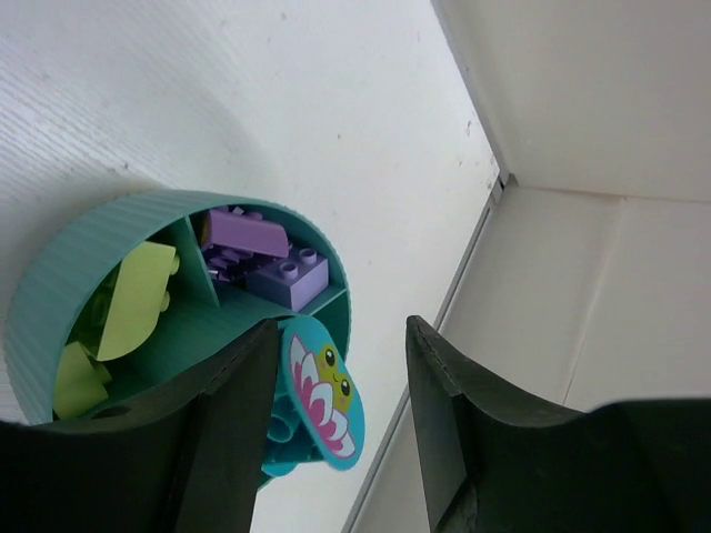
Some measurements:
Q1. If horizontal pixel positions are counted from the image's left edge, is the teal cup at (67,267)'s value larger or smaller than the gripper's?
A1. smaller

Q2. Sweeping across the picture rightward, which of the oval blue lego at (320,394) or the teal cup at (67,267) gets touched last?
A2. the oval blue lego

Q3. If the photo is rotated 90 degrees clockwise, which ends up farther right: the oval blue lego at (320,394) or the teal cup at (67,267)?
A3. the teal cup

